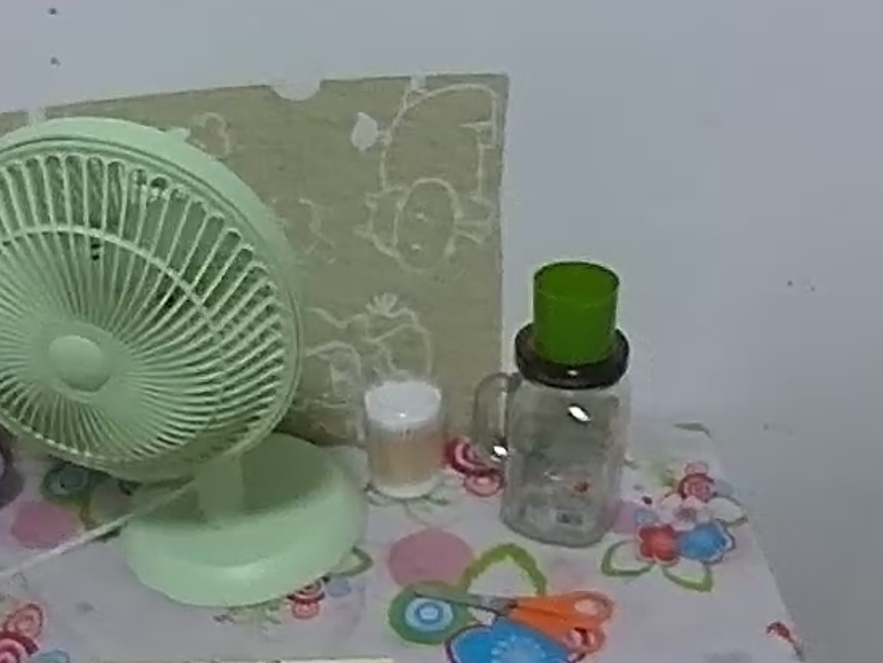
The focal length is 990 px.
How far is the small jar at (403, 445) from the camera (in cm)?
72.4
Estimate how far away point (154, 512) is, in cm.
66.9
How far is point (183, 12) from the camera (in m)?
0.580
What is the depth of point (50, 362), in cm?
46.9
